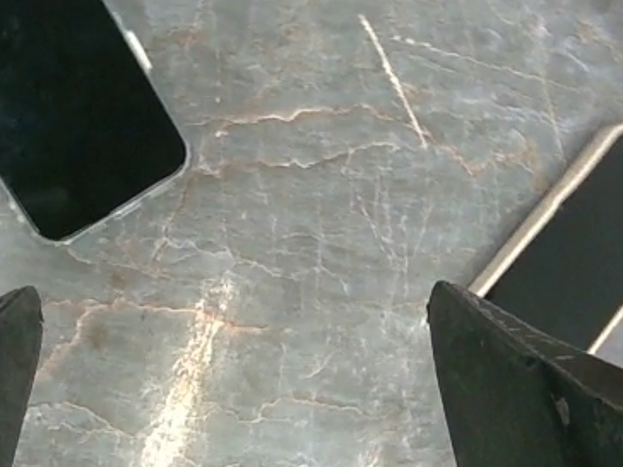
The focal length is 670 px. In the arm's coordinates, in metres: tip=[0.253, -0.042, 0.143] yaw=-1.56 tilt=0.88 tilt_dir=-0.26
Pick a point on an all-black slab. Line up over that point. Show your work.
All-black slab: at (12, 31)
Where the gripper would land: (137, 252)
Error right in the image ≈ -0.048 m
Error up in the image ≈ 0.086 m
Image right, in the arm's axes = (cos(yaw), sin(yaw)) = (cos(-1.56), sin(-1.56)) = (0.011, -1.000)
Image up, in the arm's axes = (-sin(yaw), cos(yaw)) = (1.000, 0.011)
Move = error right · image right + error up · image up = -0.048 · (0.011, -1.000) + 0.086 · (1.000, 0.011) = (0.085, 0.049) m
Goal = tip + move = (0.253, -0.042) + (0.085, 0.049) = (0.338, 0.007) m
Length of the move = √(0.085² + 0.049²) = 0.098 m
Lined up before the move (within 0.02 m)? 0.098 ≥ 0.02, so no
